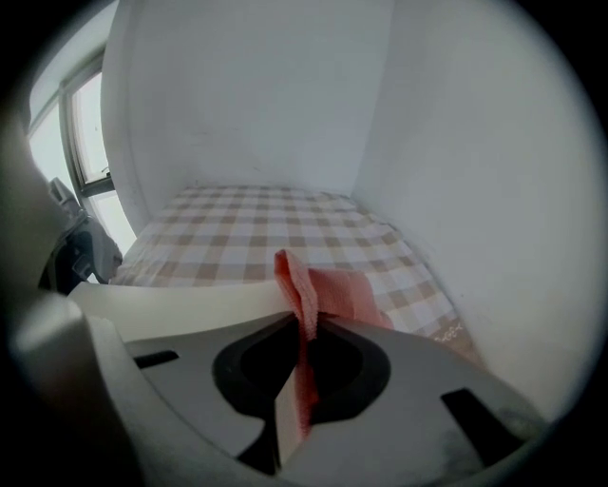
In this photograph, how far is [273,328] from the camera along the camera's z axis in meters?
0.075

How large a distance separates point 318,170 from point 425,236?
0.441 metres

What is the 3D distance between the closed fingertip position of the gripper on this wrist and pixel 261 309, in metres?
0.038

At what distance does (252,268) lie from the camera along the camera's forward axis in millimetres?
222

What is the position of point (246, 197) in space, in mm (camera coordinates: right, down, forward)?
(-179, -128, 410)

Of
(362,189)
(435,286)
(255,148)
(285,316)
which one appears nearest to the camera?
(285,316)

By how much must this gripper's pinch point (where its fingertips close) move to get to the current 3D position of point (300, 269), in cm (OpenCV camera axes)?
(0.3, -2.9, 0.8)

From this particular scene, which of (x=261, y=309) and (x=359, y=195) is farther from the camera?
(x=359, y=195)

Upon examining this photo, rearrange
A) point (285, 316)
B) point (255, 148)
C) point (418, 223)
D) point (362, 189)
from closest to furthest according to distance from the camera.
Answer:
point (285, 316) < point (418, 223) < point (255, 148) < point (362, 189)

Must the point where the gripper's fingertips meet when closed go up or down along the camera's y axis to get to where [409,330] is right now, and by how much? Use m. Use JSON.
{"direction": "down", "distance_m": 0.089}

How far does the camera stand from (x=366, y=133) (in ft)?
1.560

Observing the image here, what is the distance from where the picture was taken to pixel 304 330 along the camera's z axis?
0.092 meters

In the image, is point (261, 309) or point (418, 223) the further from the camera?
point (418, 223)

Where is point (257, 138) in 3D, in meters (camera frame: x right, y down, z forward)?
(-0.167, -0.356, 0.431)

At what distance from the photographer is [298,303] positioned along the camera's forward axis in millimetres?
101

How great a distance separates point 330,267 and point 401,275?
158 millimetres

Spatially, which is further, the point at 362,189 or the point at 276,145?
the point at 362,189

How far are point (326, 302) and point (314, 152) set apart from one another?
1.801 ft

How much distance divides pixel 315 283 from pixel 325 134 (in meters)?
0.555

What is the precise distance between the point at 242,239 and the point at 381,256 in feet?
0.975

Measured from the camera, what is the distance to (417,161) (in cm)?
30.5

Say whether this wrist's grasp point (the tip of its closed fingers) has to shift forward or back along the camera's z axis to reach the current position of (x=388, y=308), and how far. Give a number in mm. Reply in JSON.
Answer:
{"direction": "forward", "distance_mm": 95}

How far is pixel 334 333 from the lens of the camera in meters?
0.074

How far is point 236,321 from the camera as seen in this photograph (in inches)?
4.34

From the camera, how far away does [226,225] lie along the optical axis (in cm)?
29.2

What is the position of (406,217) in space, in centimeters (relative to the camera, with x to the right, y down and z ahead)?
(29.3, -6.5, 36.6)

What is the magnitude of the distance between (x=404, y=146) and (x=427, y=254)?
320 millimetres
